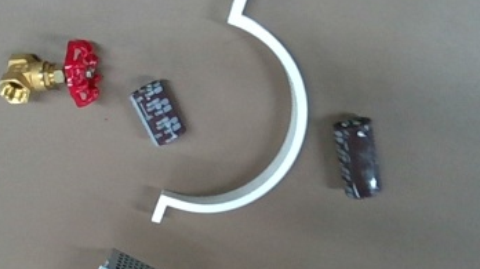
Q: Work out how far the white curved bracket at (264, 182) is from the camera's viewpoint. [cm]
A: About 44.1 centimeters from the camera.
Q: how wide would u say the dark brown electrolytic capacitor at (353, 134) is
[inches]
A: Just about 1.1 inches.
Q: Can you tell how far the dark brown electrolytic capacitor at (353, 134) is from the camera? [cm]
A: The depth is 42.0 centimeters.
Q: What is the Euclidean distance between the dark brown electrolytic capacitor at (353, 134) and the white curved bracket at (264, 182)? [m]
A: Just about 0.080 meters.
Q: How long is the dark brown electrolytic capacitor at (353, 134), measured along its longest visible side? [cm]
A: 6.5 centimeters or so.
